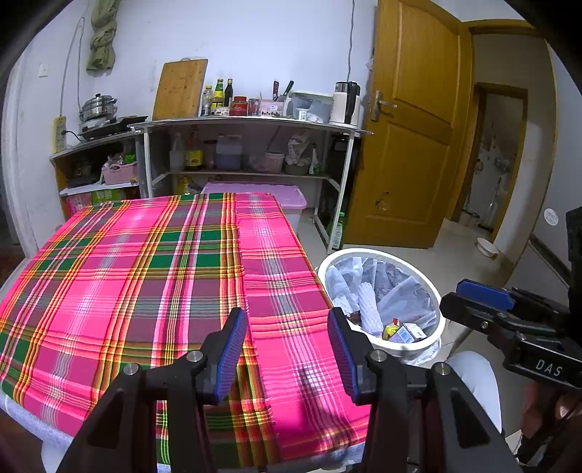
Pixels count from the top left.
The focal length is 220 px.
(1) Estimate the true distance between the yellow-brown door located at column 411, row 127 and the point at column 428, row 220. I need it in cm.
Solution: 69.7cm
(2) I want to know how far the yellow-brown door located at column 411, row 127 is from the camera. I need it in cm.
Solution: 101.2cm
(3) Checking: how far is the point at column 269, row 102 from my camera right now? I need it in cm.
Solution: 111.4cm
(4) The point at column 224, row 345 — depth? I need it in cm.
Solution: 8.4cm
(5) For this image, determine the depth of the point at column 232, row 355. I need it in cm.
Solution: 8.8cm
